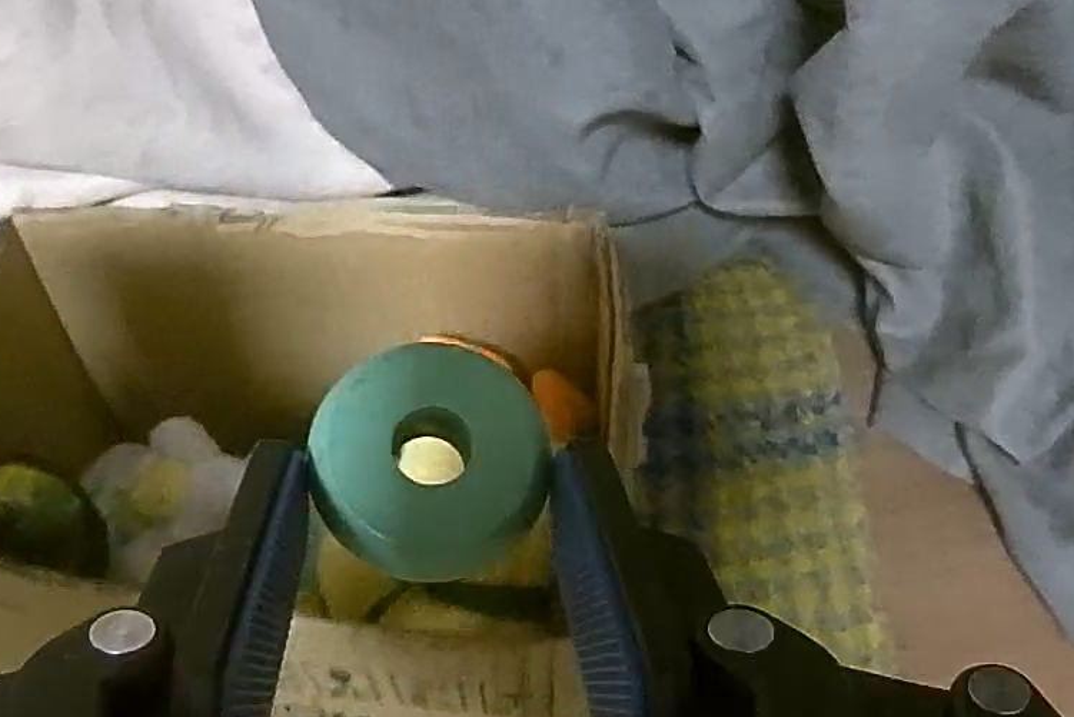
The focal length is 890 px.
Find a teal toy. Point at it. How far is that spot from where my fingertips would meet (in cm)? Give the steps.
Where the fingertips would meet: pixel (432, 479), depth ≈ 12.9 cm
Teal toy: pixel (425, 440), depth ≈ 12.5 cm
Ahead = object depth - fingertip depth = 12.5 - 12.9 = -0.4 cm
Right of the fingertips ≈ -0.1 cm
Down from the fingertips ≈ -0.7 cm
Total distance = √(ahead² + right² + down²) = √((-0.4)² + (-0.1)² + (-0.7)²) = 0.8 cm
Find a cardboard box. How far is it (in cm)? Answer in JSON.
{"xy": [83, 329], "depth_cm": 35.5}
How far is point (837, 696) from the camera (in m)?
0.064
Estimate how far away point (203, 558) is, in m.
0.092
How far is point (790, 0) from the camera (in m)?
0.326
